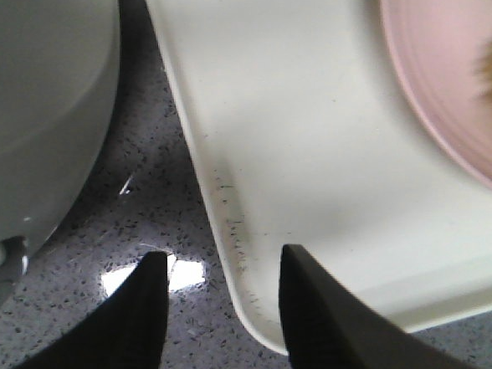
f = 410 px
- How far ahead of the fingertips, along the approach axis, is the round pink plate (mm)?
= 101
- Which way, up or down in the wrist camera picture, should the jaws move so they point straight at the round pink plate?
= up
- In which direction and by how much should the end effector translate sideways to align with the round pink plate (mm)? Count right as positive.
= +103
